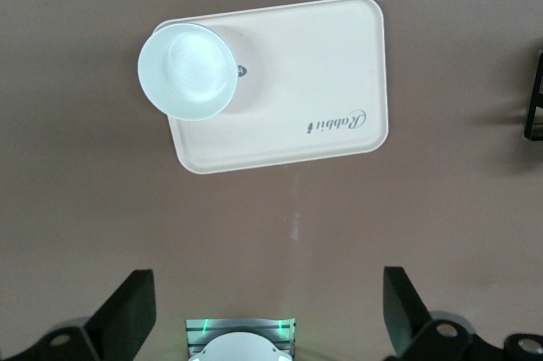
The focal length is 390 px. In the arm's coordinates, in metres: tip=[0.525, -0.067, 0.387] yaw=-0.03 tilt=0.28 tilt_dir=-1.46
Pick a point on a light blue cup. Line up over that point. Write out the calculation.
Light blue cup: pixel (187, 65)
Going straight down, the gripper lands at: (276, 72)
Gap right in the picture: about -0.116 m
Gap up in the picture: about 0.017 m
Picture right, in the arm's axes = (cos(yaw), sin(yaw)) = (cos(-0.03), sin(-0.03)) = (1.000, -0.030)
Picture up, in the arm's axes = (-sin(yaw), cos(yaw)) = (0.030, 1.000)
Move = gap right * picture right + gap up * picture up = -0.116 * (1.000, -0.030) + 0.017 * (0.030, 1.000) = (-0.115, 0.020) m
New position = tip + move = (0.525, -0.067) + (-0.115, 0.020) = (0.410, -0.047) m
Length of the move = sqrt((-0.115)^2 + 0.020^2) = 0.117 m
Already lined up (within 0.02 m)? 0.117 >= 0.02, so no
